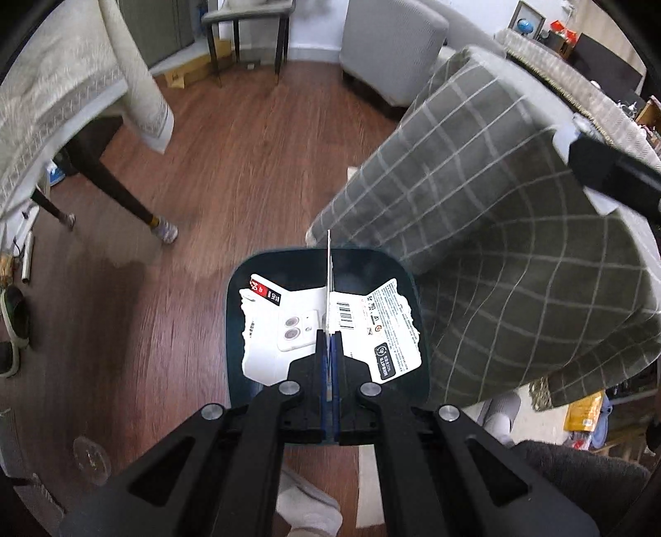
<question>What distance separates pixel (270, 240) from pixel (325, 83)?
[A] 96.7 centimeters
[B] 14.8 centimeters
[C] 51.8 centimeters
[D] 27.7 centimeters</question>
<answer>A</answer>
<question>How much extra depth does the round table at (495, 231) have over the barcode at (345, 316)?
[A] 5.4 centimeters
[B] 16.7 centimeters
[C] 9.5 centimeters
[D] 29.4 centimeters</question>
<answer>A</answer>
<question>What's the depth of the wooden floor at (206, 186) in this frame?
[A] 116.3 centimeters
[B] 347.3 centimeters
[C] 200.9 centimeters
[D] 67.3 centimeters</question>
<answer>D</answer>
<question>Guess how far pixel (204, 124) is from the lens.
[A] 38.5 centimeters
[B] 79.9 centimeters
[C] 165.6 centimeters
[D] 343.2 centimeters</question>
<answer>B</answer>
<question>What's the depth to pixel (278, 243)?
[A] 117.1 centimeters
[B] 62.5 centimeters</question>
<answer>B</answer>
